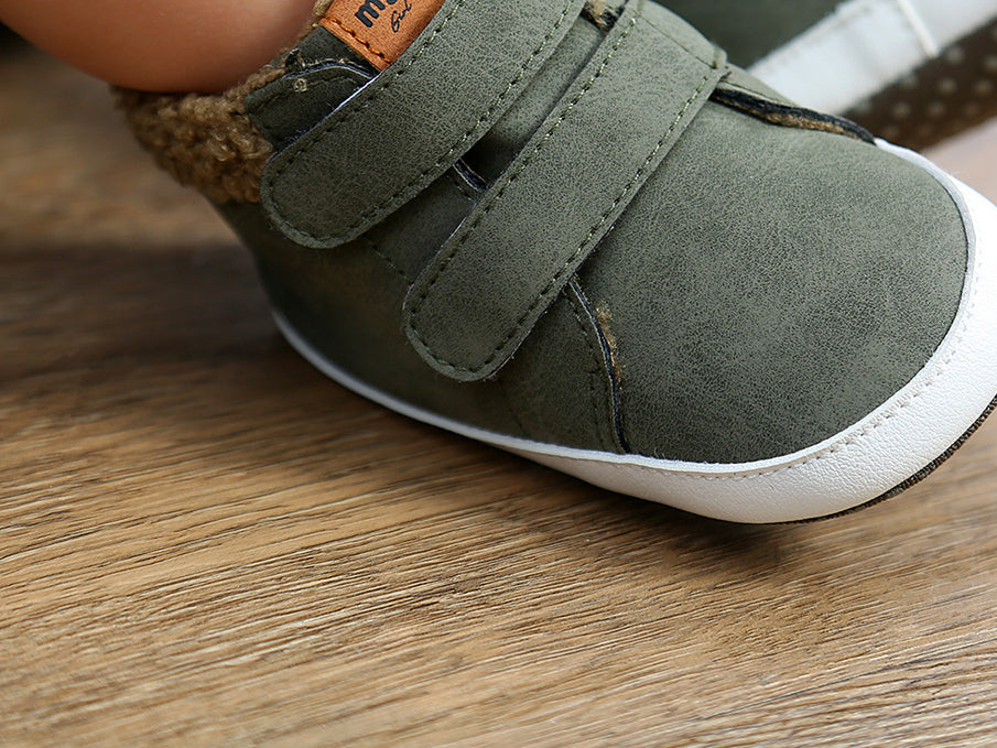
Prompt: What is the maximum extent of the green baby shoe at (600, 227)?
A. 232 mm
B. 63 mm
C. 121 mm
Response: C. 121 mm

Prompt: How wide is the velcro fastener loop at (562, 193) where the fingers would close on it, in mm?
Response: 15 mm.

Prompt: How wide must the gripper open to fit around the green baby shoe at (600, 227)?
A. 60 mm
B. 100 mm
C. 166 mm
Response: A. 60 mm

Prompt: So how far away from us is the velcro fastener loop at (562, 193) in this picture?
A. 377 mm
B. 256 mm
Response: B. 256 mm

